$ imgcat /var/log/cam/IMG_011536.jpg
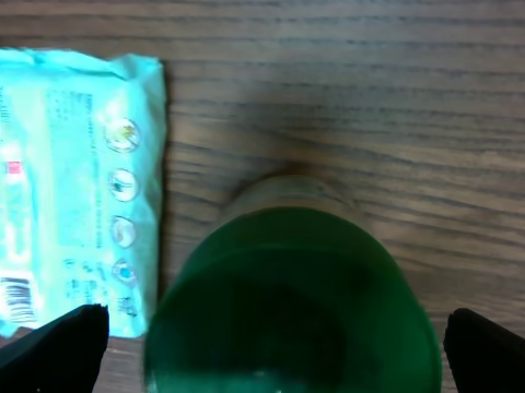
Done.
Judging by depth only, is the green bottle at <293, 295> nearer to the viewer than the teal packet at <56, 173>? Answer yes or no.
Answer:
yes
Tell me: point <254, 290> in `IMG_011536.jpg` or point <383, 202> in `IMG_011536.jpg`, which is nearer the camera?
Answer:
point <254, 290> in `IMG_011536.jpg`
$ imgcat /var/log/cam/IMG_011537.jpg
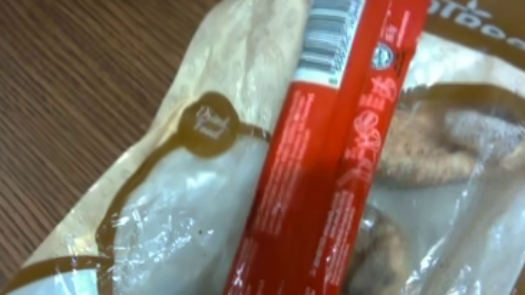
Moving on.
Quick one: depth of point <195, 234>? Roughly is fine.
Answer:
140 mm
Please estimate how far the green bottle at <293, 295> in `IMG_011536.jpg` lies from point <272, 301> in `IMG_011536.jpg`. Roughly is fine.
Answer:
4 mm
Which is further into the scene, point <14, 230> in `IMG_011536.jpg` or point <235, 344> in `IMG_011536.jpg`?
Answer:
point <14, 230> in `IMG_011536.jpg`
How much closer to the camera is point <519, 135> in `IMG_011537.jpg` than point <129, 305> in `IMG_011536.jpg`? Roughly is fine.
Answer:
23 mm
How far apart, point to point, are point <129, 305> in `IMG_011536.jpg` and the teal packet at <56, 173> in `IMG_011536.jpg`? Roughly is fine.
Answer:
60 mm
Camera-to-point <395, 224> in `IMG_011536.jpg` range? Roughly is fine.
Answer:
151 mm
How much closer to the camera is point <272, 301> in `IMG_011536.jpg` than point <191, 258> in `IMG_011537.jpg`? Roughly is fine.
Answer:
73 mm
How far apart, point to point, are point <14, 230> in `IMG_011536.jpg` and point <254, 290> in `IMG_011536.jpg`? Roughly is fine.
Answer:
125 mm
